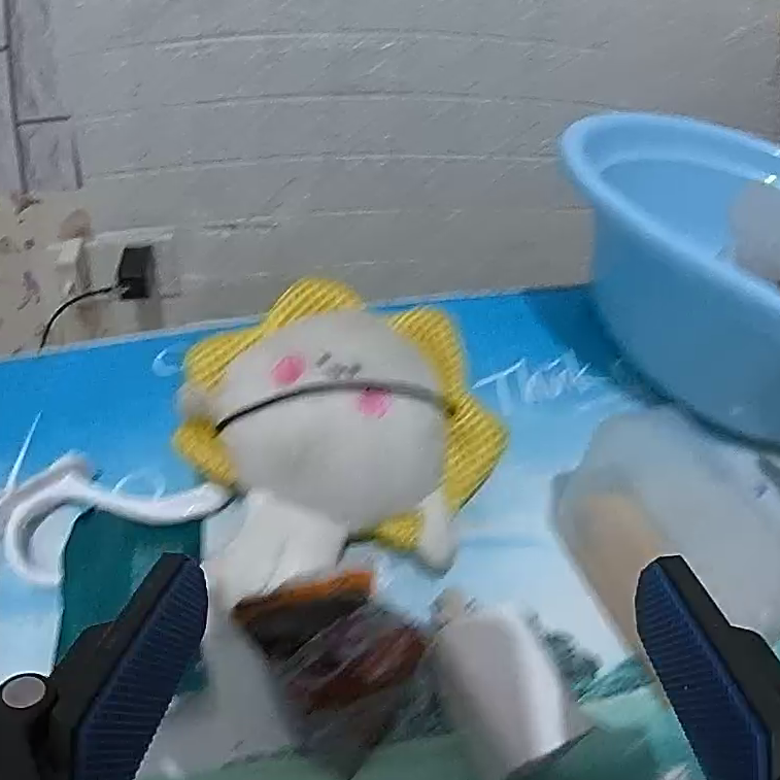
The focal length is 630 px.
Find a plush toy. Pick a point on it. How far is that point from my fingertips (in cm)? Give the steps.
Where the fingertips would meet: pixel (417, 555), depth ≈ 13.1 cm
Plush toy: pixel (342, 419), depth ≈ 19.3 cm
Forward = object depth - fingertip depth = 19.3 - 13.1 = 6.2 cm
Right of the fingertips ≈ -2.3 cm
Down from the fingertips ≈ -2.6 cm
Distance = √(forward² + right² + down²) = √(6.2² + (-2.3)² + (-2.6)²) = 7.1 cm
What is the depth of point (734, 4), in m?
0.628
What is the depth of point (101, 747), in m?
0.066
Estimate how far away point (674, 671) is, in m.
0.089
